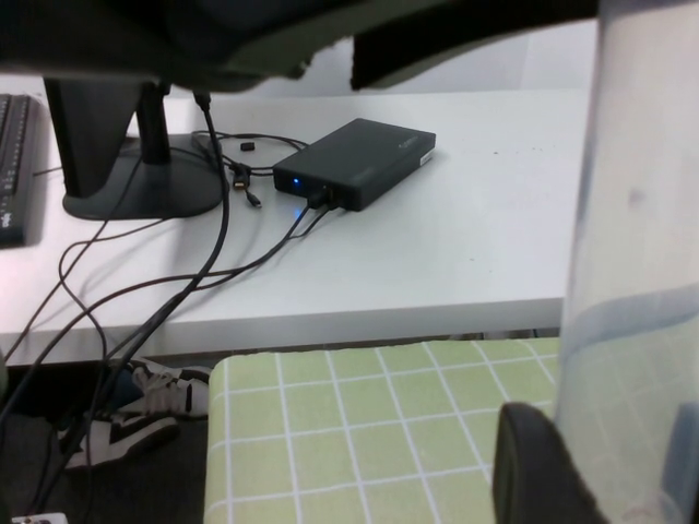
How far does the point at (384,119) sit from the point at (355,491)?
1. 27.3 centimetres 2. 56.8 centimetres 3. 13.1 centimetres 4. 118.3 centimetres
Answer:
2.
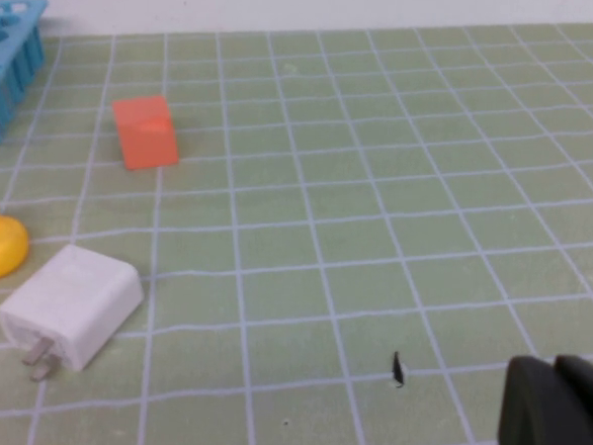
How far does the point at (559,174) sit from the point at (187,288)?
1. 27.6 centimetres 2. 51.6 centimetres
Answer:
1.
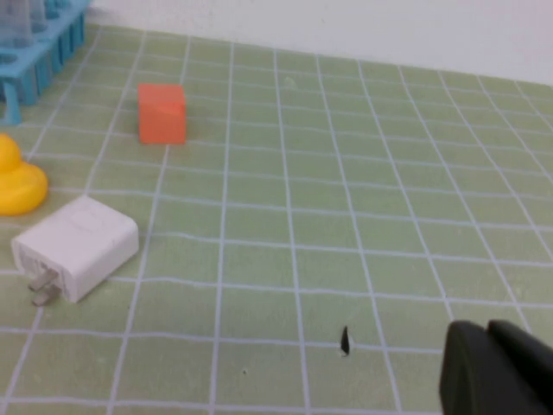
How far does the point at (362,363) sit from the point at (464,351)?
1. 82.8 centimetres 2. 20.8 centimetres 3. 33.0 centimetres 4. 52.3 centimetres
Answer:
2.
